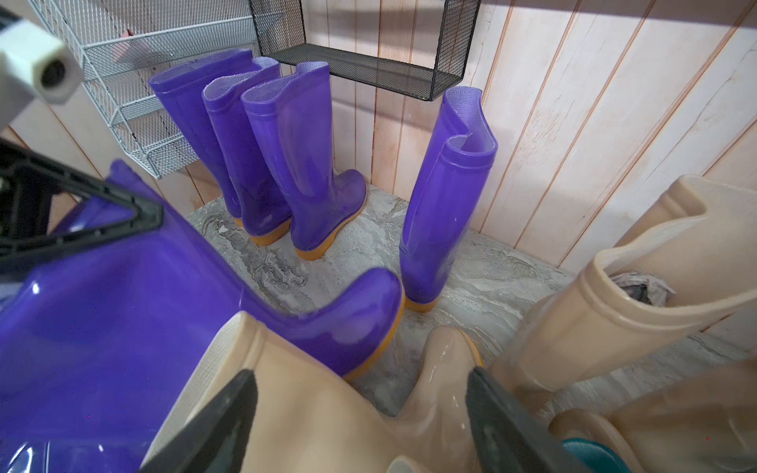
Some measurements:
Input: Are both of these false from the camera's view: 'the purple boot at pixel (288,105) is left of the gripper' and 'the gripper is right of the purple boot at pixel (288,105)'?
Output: no
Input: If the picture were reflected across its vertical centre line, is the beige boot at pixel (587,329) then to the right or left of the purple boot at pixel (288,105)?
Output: left
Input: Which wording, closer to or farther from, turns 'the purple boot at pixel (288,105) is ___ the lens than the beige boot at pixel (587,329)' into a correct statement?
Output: farther from
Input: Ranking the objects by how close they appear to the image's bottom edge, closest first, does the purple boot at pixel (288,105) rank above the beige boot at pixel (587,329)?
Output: no
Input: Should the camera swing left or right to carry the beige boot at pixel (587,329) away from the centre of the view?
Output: left
